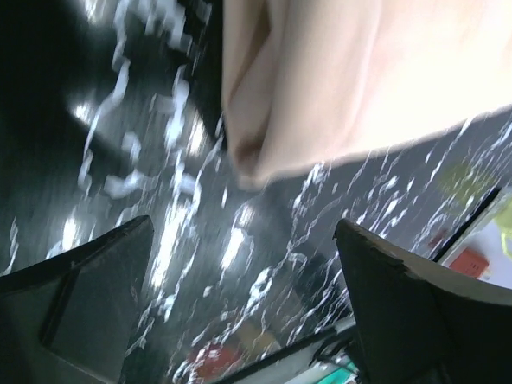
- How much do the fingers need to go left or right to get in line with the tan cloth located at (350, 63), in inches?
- Right by 1.5 inches.
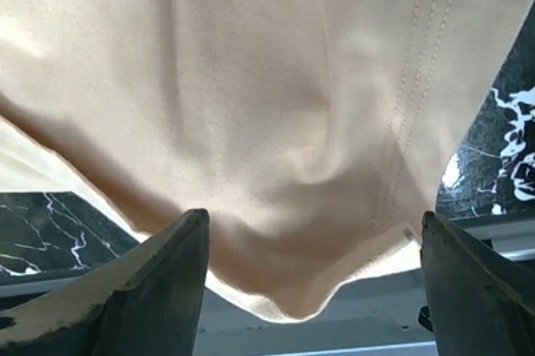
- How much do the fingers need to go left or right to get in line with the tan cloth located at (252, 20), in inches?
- Left by 0.7 inches.
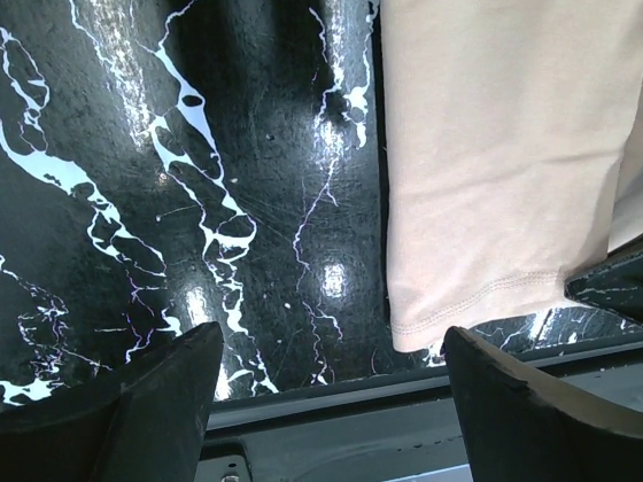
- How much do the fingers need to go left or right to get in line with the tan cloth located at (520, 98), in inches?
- Right by 3.2 inches.
